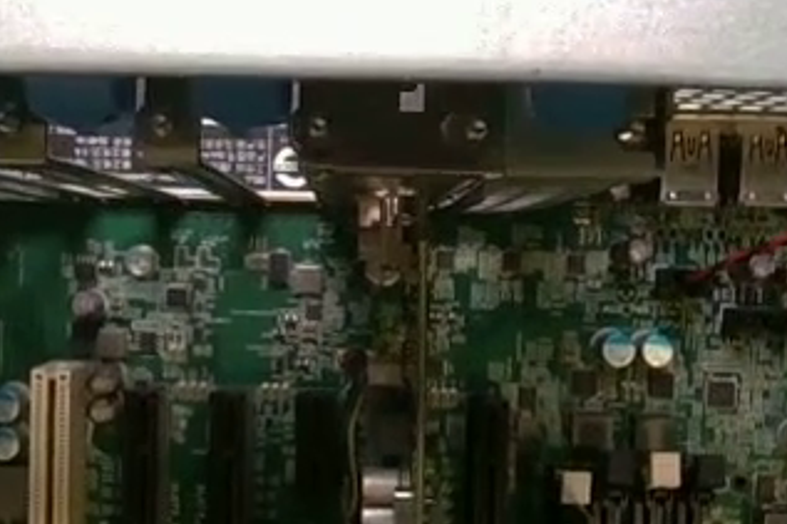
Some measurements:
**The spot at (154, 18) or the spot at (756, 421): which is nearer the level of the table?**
The spot at (756, 421).

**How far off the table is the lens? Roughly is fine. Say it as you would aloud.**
Twenty-four centimetres.

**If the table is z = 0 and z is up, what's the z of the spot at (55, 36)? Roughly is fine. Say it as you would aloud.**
Sixteen centimetres.

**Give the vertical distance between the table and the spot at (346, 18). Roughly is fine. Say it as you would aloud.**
Sixteen centimetres.

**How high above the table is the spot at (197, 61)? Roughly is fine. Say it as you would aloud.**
Fifteen centimetres.

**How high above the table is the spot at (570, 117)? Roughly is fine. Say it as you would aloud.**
Twelve centimetres.

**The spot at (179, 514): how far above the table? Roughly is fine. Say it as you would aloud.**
Zero centimetres.

